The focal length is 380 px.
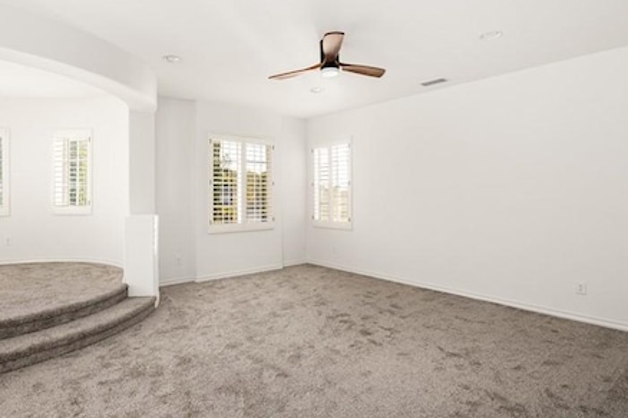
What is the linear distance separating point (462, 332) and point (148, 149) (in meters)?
4.16

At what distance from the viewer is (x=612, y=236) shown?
4054 millimetres

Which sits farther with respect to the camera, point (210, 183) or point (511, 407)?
point (210, 183)

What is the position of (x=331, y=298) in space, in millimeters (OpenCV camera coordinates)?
(210, 1146, 5006)

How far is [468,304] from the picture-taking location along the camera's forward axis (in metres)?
4.86

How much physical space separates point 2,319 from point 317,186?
16.4ft

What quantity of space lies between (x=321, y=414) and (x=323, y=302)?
2.35 metres

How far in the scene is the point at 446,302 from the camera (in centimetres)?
491

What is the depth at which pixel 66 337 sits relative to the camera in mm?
3194

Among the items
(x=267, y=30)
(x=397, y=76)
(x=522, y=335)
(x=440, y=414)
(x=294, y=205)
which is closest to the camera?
(x=440, y=414)

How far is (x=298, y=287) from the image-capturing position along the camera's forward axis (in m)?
5.54

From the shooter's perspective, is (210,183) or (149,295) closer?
(149,295)

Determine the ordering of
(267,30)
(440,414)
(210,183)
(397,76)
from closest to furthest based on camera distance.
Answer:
1. (440,414)
2. (267,30)
3. (397,76)
4. (210,183)

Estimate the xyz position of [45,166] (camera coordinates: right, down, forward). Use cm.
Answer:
(-419, -66, 554)

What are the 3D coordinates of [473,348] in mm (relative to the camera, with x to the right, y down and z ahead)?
(1389, 1218, 3528)

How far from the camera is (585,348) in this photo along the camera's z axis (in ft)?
11.7

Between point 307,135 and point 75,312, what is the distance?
16.0 feet

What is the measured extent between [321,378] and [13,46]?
3487 mm

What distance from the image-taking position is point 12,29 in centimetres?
268

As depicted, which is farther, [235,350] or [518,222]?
[518,222]

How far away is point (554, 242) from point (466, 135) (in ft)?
5.33

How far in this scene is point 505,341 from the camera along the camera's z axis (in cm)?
370

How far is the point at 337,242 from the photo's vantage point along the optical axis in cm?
678
